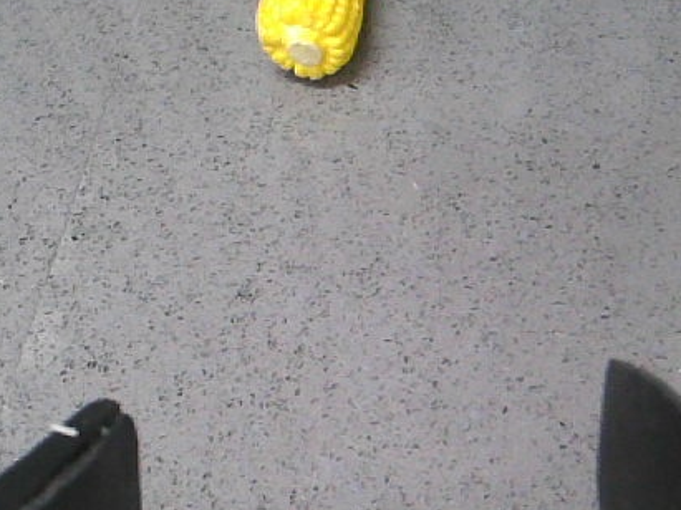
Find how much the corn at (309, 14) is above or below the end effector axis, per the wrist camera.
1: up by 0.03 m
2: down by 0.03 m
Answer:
1
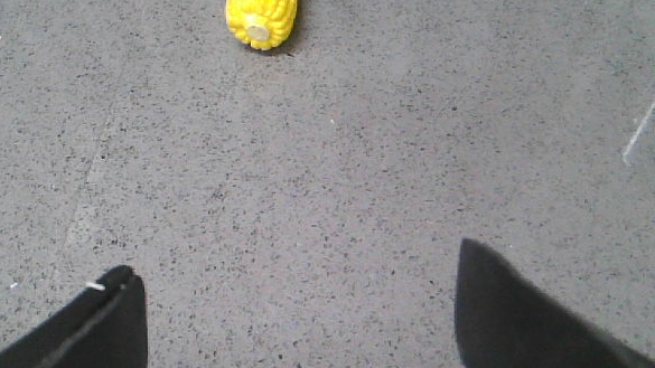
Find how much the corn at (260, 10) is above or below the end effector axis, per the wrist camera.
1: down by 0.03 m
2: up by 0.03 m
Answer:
2
